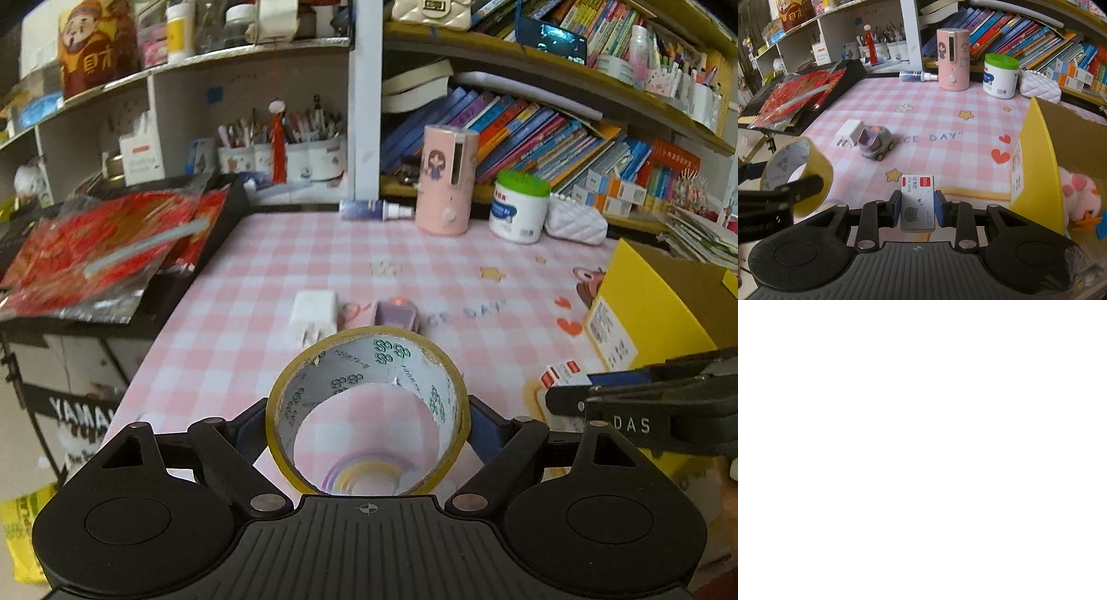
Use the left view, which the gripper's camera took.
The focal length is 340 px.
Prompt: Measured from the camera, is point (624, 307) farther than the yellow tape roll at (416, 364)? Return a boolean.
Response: true

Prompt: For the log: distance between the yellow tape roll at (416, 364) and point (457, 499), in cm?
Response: 9.5 centimeters

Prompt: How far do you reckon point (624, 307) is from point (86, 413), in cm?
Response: 111.5 centimeters

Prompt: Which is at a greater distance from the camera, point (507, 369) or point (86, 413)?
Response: point (86, 413)

